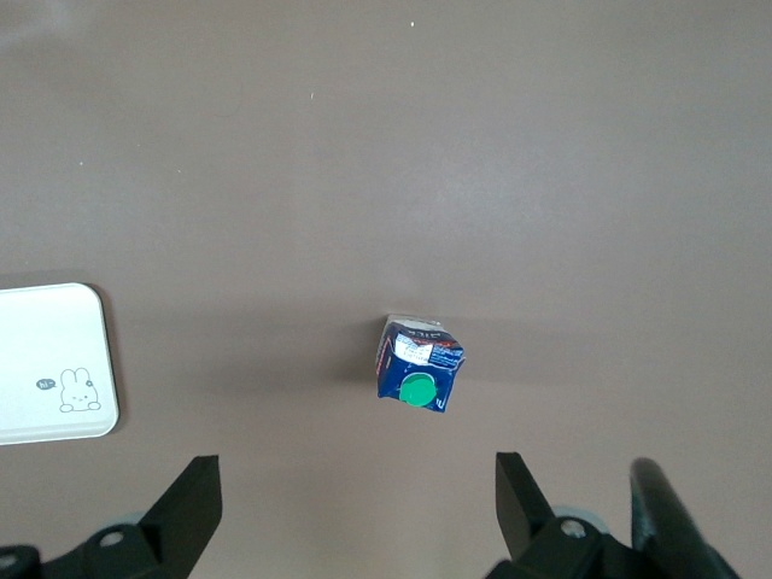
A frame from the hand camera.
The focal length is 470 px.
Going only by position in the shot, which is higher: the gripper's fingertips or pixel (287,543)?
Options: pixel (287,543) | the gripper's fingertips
the gripper's fingertips
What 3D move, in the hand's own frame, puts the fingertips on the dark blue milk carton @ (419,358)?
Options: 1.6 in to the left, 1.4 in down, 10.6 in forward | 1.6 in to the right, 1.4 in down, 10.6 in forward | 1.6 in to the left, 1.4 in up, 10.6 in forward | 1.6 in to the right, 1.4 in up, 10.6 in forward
1.6 in to the right, 1.4 in down, 10.6 in forward
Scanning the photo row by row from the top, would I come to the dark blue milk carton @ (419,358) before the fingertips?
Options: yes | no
yes
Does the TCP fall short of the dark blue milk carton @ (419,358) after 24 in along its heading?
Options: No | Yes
No
